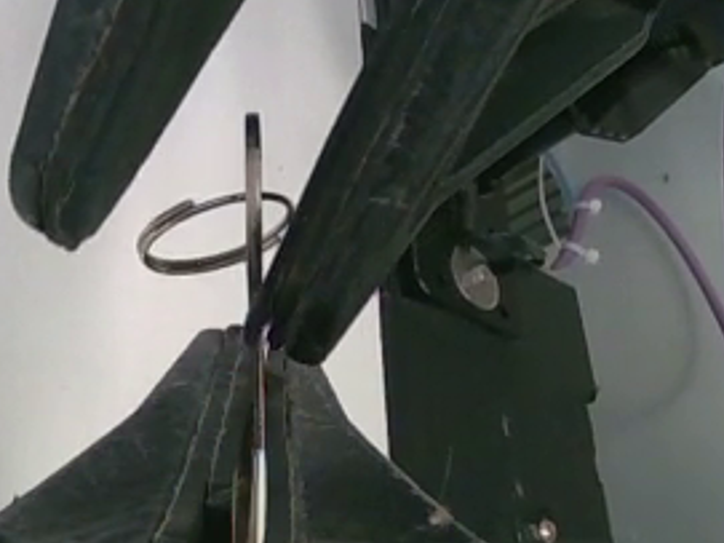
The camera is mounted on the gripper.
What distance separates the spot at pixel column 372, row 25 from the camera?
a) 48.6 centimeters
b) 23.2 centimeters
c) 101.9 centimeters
a
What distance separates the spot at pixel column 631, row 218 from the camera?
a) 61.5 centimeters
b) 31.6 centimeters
a
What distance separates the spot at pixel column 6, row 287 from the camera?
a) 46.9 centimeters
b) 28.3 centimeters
b
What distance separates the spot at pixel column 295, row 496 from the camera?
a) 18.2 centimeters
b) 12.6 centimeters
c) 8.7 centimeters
c
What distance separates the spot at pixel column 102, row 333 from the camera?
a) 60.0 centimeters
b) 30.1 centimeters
b
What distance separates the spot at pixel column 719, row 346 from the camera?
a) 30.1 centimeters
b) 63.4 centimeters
b
